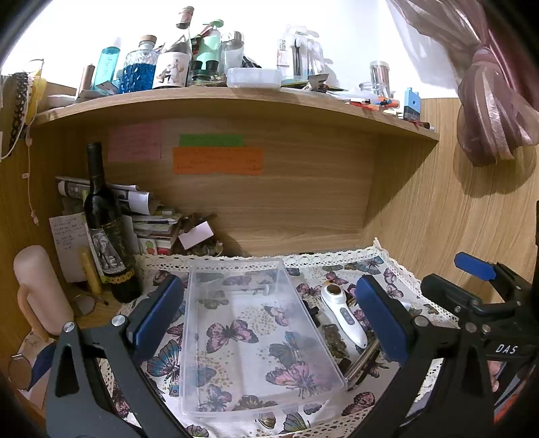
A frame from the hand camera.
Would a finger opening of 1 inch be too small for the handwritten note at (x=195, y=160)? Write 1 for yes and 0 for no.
1
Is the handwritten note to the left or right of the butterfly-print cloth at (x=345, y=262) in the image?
Left
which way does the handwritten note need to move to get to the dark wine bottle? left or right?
Left
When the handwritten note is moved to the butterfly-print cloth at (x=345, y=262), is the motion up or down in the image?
Down
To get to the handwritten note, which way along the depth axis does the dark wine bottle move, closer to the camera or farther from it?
Farther
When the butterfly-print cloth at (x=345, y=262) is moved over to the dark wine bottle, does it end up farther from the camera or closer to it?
Closer
